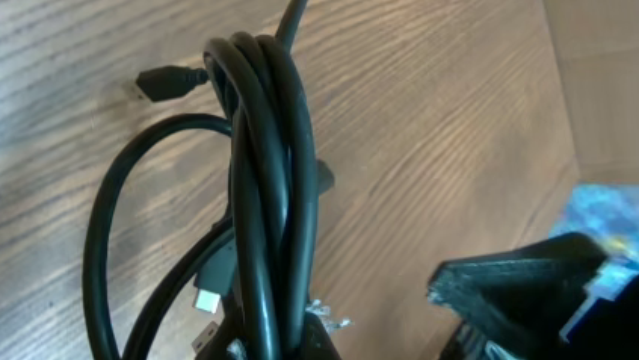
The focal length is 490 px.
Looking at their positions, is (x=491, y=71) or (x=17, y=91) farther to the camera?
(x=491, y=71)

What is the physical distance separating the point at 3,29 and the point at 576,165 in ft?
2.663

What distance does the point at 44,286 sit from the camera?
24.3 cm

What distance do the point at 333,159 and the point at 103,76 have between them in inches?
7.60

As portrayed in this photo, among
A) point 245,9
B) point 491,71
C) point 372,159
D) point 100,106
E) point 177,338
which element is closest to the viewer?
point 100,106

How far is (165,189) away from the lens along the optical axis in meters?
0.292

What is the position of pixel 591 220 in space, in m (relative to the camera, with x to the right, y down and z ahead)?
(0.458, 0.067, 0.865)

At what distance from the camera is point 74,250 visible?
0.254 meters

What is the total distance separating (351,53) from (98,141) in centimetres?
23.0

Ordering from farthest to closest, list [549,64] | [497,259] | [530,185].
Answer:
[549,64] > [530,185] > [497,259]

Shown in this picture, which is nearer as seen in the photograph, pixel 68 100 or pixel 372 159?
pixel 68 100

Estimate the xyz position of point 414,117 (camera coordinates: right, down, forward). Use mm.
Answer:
(92, -61, 484)

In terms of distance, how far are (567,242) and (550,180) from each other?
552mm

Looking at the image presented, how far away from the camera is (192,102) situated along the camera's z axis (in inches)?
11.99

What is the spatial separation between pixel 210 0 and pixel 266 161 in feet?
0.859

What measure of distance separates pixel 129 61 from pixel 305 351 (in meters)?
0.244

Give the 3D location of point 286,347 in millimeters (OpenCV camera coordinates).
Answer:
(-6, 28, 84)

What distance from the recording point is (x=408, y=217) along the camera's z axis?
1.566 ft

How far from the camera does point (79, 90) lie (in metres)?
0.254

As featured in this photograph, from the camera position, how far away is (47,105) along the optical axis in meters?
0.242

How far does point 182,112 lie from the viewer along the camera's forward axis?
29.9cm

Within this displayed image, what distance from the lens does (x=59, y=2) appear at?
24.6 centimetres

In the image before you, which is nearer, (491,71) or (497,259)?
(497,259)
